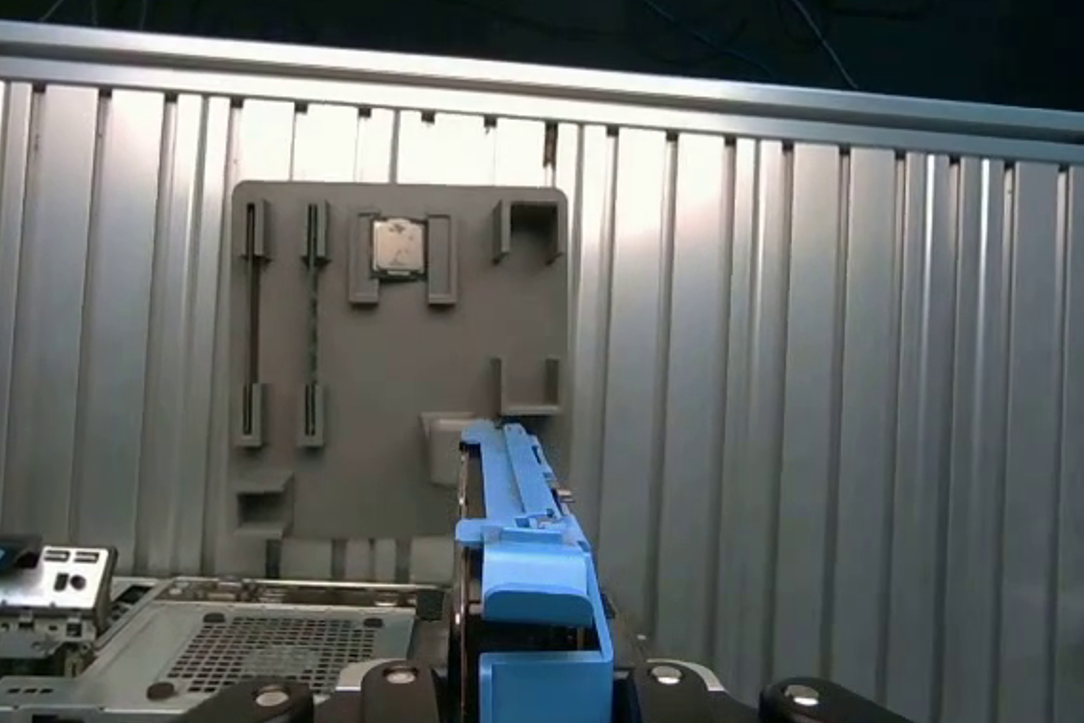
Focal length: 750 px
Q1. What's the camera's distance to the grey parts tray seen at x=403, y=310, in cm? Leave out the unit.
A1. 46.2

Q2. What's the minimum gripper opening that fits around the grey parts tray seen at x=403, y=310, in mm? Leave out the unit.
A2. 201

